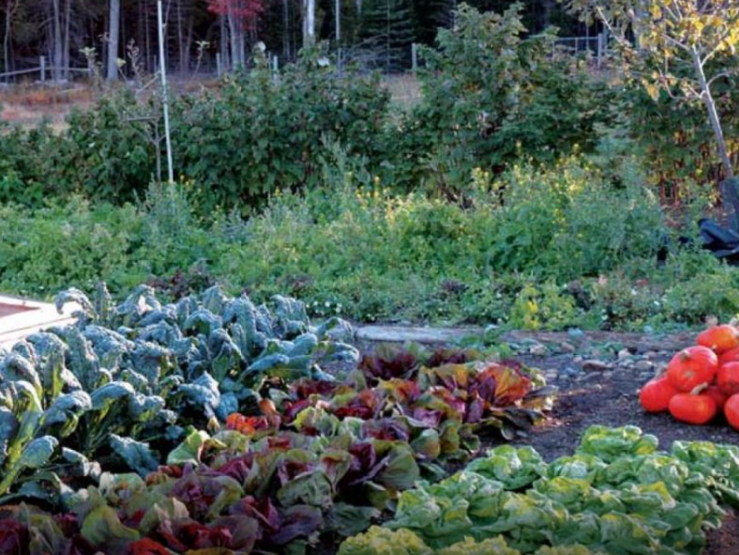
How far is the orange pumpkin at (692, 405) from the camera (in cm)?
418.8
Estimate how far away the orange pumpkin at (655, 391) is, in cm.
434.8
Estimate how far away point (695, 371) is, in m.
4.262
